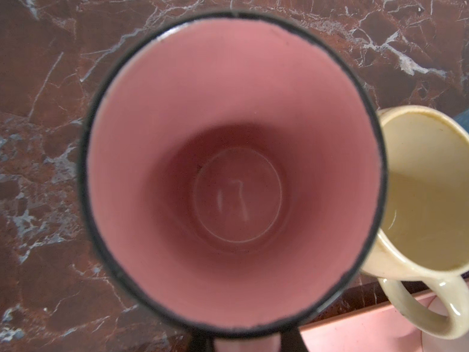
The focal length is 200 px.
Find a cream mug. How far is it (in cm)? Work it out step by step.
Position in the image: (437, 229)
Edges: (419, 328), (442, 113)
Span in pixels = sqrt((442 - 419)**2 + (328 - 113)**2) = 216 px
True span ~ 12.9 cm
Distance = focal length * true span / span in pixels = 200 * 12.9 / 216 = 11.9 cm
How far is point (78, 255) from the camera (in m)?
0.149
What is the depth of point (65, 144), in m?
0.159
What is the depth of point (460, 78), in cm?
24.4
